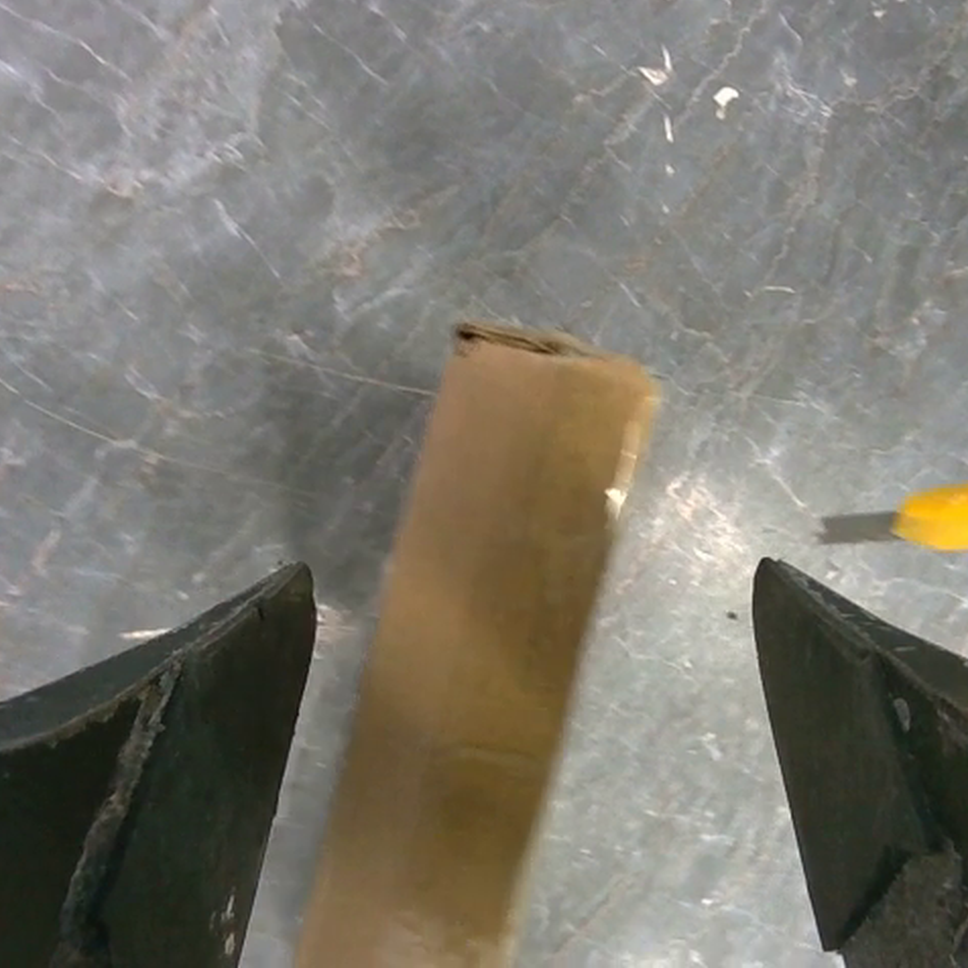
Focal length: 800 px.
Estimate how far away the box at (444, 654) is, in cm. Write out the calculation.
Real span: about 3.2 cm
Edges: (374, 635), (573, 689)
Span in pixels = sqrt((573 - 374)^2 + (689 - 635)^2) = 206 px
Distance = focal length * real span / span in pixels = 800 * 3.2 / 206 = 12.4 cm
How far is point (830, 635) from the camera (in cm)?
11.1
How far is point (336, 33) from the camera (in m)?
0.238
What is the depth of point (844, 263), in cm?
27.4
